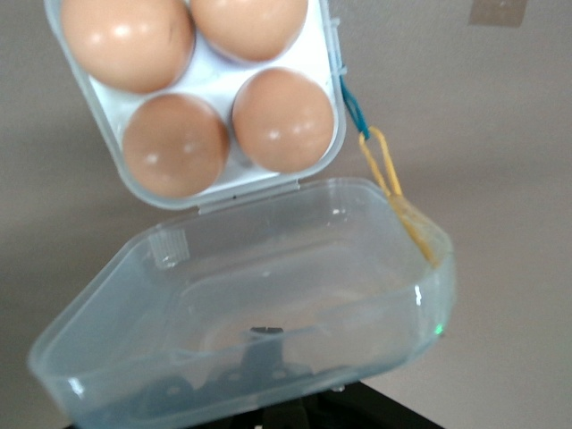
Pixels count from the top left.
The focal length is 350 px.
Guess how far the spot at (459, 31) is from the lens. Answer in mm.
About 178 millimetres from the camera.
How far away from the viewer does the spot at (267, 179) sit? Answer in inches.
That's 6.3 inches.
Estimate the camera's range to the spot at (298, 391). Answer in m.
Somewhere near 0.107 metres.
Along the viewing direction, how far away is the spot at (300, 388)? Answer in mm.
Its depth is about 107 millimetres.
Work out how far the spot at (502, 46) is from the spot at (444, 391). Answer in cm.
Just about 27.1 centimetres.
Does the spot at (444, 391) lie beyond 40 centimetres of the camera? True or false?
False.
